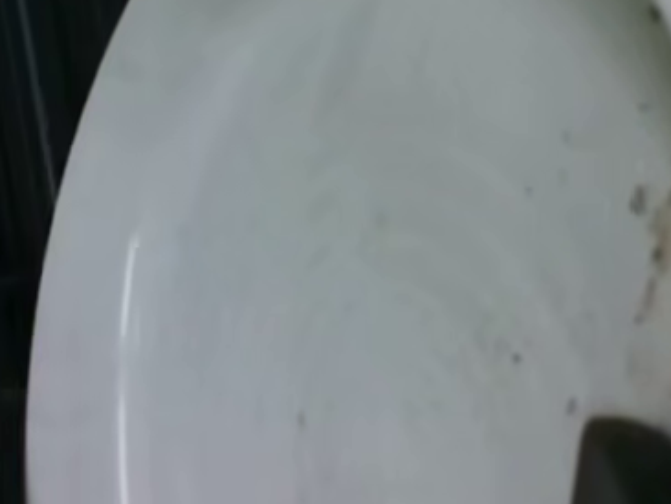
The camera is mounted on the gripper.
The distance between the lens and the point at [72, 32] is 14.2 inches.
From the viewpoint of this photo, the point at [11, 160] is 13.4 inches away.
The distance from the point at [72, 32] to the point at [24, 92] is 1.1 inches.
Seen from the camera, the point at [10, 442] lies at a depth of 12.9 inches.
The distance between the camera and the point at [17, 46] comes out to 13.8 inches.
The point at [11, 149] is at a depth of 13.5 inches.
